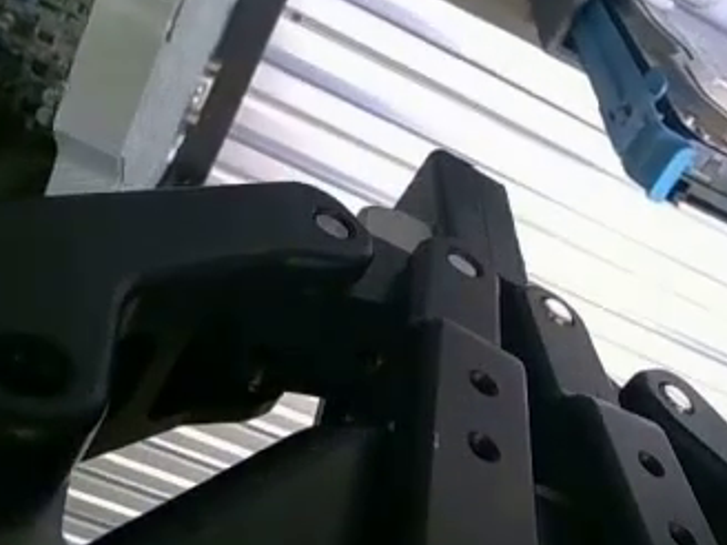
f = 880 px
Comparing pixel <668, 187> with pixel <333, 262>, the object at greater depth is pixel <668, 187>.
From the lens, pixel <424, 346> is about 9 cm away.
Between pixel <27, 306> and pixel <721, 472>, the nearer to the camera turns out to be pixel <27, 306>.
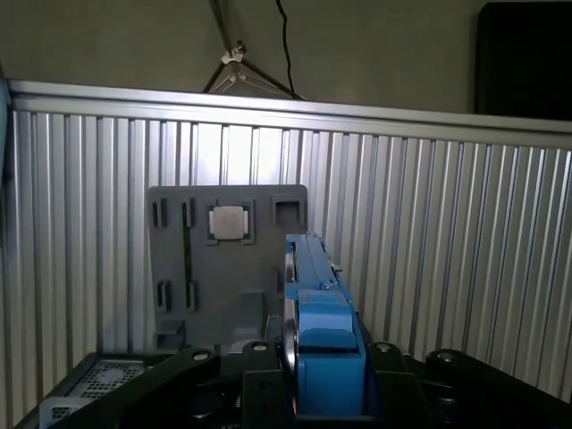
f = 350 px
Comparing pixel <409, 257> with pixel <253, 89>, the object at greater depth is pixel <253, 89>.
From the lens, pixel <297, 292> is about 14 cm away.
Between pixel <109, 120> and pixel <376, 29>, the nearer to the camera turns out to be pixel <109, 120>.
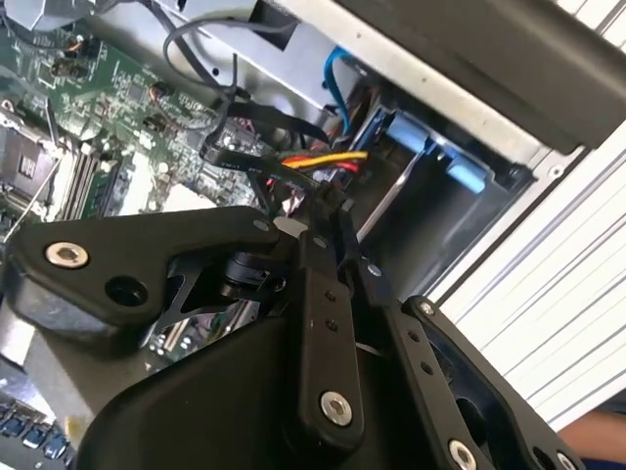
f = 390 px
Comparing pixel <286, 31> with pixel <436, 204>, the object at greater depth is pixel <436, 204>.
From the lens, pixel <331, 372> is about 7 cm away.
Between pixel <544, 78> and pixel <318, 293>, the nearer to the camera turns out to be pixel <318, 293>.
